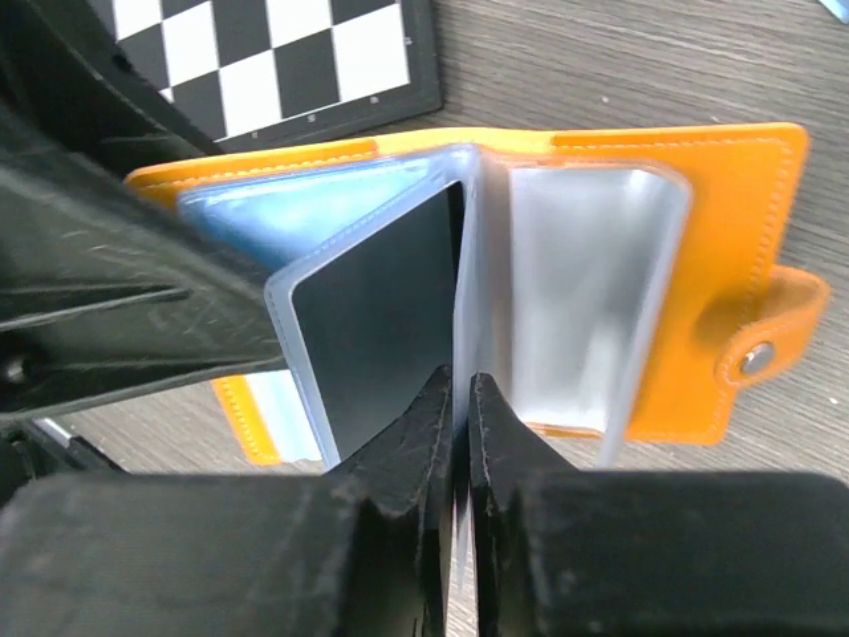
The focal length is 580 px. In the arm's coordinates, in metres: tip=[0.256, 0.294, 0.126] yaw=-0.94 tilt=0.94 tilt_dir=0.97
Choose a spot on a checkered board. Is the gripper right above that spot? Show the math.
Checkered board: at (284, 72)
Going straight down, the gripper lands at: (571, 355)
Offset right in the image: about -0.135 m
Offset up in the image: about 0.134 m
Image right, in the arm's axes = (cos(yaw), sin(yaw)) = (cos(-0.94), sin(-0.94)) = (0.590, -0.808)
Image up, in the arm's axes = (-sin(yaw), cos(yaw)) = (0.808, 0.590)
Move = offset right * image right + offset up * image up = -0.135 * (0.590, -0.808) + 0.134 * (0.808, 0.590) = (0.029, 0.188) m
Target = tip + move = (0.256, 0.294) + (0.029, 0.188) = (0.285, 0.482) m
Distance to move = sqrt(0.029^2 + 0.188^2) = 0.190 m
Lined up (within 0.02 m)? 0.190 >= 0.02, so no
